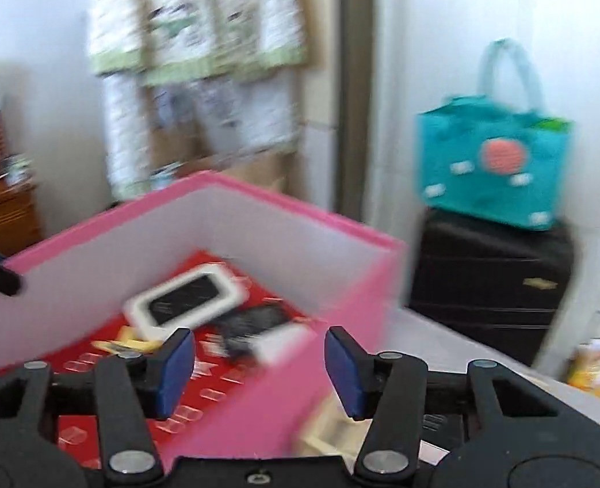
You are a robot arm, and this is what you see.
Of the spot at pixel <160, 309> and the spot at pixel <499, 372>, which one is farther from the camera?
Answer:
spot at pixel <160, 309>
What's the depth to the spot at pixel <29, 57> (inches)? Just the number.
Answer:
44.8
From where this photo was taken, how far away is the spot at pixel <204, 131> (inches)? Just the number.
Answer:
62.3
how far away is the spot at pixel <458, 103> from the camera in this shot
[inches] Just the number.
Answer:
31.8
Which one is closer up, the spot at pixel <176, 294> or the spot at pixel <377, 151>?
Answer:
spot at pixel <176, 294>
